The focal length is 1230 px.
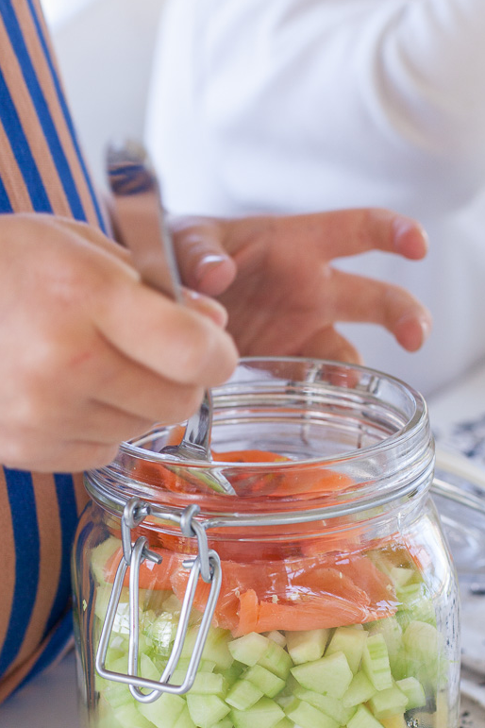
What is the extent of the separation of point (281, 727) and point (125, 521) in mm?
72

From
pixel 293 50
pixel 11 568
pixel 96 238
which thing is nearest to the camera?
pixel 96 238

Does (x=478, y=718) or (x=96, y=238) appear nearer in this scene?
(x=96, y=238)

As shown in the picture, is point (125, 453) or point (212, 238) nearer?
point (125, 453)

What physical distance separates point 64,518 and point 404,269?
624mm

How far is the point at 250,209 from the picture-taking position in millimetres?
1011

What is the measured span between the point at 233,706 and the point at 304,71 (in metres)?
0.64

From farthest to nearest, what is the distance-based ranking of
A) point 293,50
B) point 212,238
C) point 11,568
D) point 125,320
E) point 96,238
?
point 293,50 > point 212,238 > point 11,568 > point 96,238 > point 125,320

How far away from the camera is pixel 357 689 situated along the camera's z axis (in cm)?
33

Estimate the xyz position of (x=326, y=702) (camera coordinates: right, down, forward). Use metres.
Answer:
(0.02, 0.09, 0.33)

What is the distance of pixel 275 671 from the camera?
1.08 ft

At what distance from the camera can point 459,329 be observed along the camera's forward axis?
102 cm

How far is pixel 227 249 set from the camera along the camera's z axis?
513 mm

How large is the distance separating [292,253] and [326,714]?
23 cm

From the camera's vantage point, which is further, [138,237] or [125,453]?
[125,453]

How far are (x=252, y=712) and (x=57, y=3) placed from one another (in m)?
1.55

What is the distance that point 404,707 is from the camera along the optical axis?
344mm

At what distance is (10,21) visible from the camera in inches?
18.0

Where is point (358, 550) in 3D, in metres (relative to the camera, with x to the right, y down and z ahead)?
(0.03, 0.05, 0.35)

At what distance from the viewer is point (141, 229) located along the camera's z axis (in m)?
0.27

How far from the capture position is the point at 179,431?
402 mm

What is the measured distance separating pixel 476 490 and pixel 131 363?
21 cm

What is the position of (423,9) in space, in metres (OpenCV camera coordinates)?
(0.12, -0.24, 0.86)
